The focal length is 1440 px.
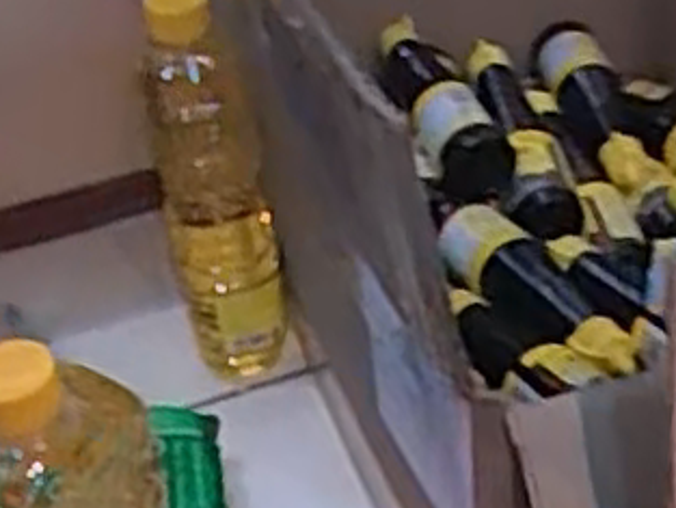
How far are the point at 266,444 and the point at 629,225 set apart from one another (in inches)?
9.96

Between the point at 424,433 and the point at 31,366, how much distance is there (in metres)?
0.177

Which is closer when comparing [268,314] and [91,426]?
[91,426]

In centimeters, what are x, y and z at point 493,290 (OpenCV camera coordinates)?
(7.9, 1.9, 73.1)

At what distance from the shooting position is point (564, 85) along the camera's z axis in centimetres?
92.1

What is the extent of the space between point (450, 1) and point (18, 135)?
47.5 centimetres

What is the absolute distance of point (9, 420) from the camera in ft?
1.854

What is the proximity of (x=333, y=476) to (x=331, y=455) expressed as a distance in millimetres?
13

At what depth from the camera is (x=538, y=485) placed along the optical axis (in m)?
0.543

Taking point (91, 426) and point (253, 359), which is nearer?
point (91, 426)

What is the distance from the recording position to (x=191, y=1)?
2.591 feet

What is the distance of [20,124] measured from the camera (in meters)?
0.881

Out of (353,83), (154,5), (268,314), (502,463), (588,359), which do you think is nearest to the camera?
(353,83)

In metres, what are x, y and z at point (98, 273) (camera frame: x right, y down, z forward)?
(-0.170, 0.014, 1.029)

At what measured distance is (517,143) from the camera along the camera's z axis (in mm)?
816

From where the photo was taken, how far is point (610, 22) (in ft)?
3.776

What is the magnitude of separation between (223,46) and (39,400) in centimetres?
29.8

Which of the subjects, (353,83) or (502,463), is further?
(502,463)

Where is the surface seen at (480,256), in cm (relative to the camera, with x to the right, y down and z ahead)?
(7.3, 0.1, 73.4)

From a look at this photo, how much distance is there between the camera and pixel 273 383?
2.998 ft

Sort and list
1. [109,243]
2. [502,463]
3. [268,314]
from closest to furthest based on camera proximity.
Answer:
[502,463], [268,314], [109,243]

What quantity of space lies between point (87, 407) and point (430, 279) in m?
0.175

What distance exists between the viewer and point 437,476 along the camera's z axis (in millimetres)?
648
